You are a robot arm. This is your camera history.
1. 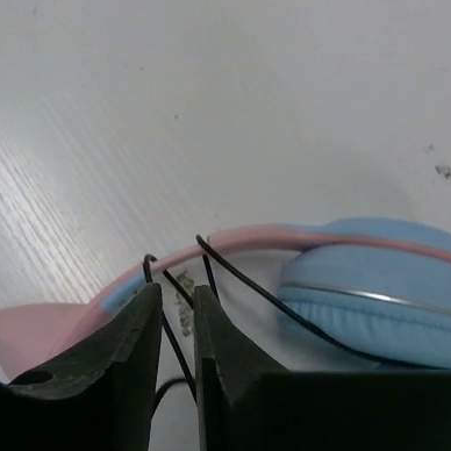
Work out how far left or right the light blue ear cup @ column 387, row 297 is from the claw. Should be 0.076 m right.
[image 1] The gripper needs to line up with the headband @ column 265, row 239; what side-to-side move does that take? Best guess: 0.038 m right.
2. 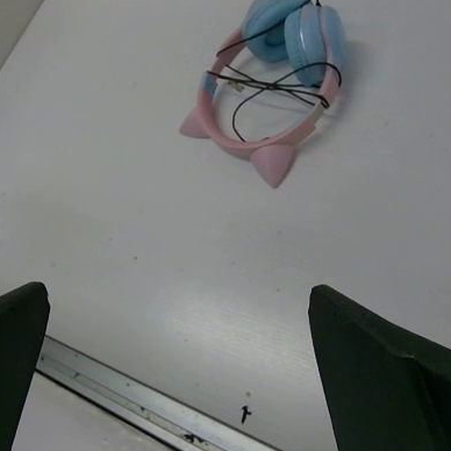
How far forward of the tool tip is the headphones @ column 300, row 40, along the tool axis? Around 0.392 m forward.
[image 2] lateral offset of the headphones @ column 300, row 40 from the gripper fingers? Best guess: 0.117 m right.
